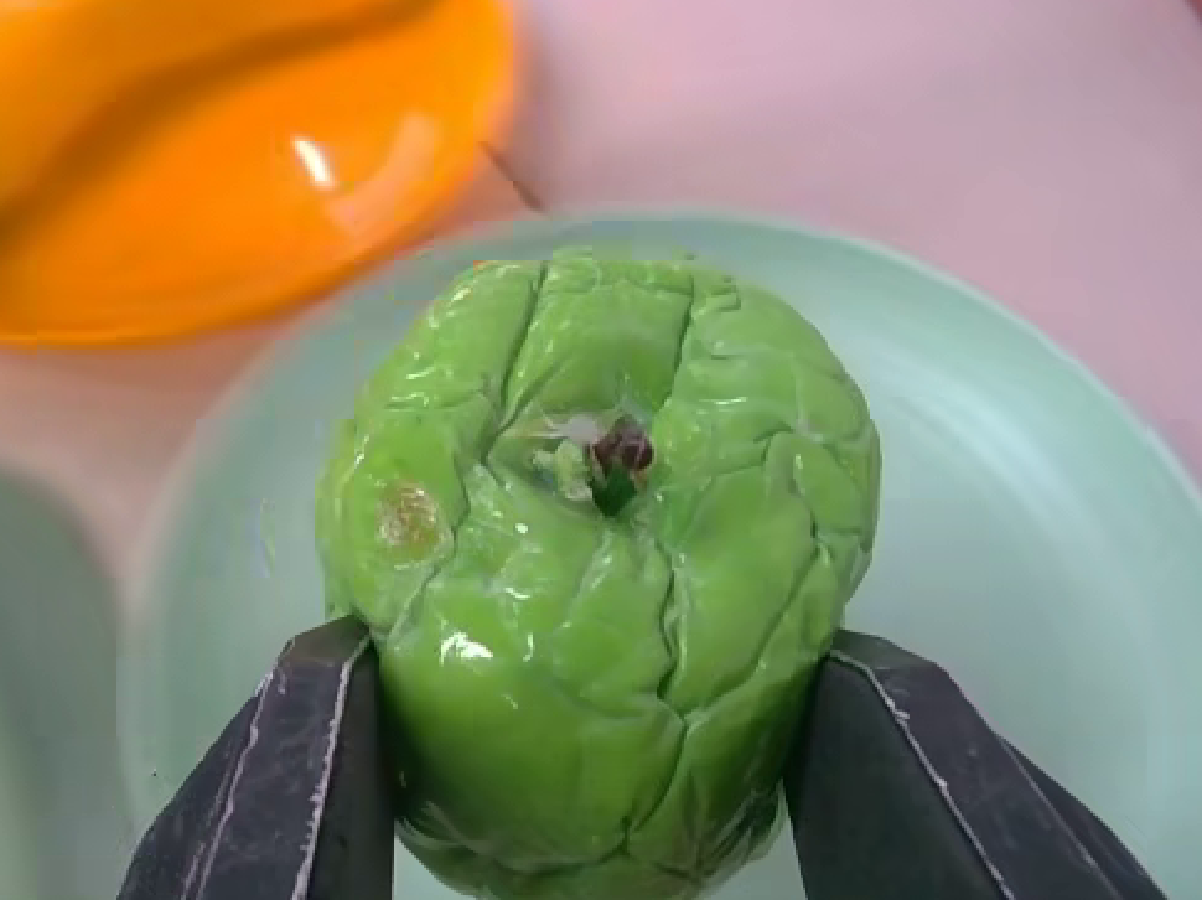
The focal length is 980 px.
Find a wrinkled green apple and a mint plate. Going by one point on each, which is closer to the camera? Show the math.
Wrinkled green apple: pixel (601, 576), depth ≈ 7.8 cm
Mint plate: pixel (1057, 586), depth ≈ 18.7 cm
Comparison: 7.8 < 18.7
Closer: wrinkled green apple
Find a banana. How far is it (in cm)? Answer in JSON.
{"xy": [117, 43], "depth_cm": 25.4}
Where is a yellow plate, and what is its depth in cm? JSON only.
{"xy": [353, 182], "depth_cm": 24.9}
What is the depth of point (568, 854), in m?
0.08
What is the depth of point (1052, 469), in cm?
19.5
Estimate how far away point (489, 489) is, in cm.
8.3
